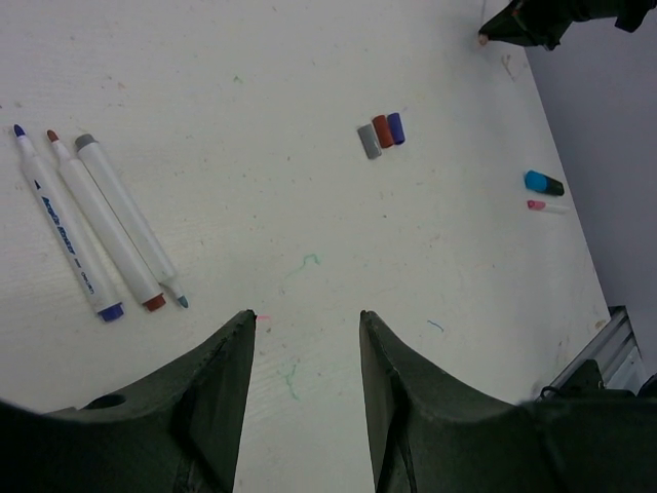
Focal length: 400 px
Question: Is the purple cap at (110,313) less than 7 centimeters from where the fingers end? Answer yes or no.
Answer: no

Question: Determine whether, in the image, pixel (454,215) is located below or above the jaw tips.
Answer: In the image, pixel (454,215) is above the jaw tips.

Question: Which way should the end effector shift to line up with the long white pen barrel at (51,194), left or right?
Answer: I'm going with left.

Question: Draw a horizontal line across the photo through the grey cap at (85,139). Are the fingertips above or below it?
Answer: In the photo, the fingertips are below the grey cap at (85,139).

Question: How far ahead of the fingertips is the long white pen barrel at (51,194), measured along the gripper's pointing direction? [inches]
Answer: Roughly 3.1 inches.

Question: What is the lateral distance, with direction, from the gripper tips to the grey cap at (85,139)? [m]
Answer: 0.130 meters to the left or so.

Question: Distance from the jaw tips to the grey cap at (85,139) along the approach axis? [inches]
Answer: 4.4 inches or so.

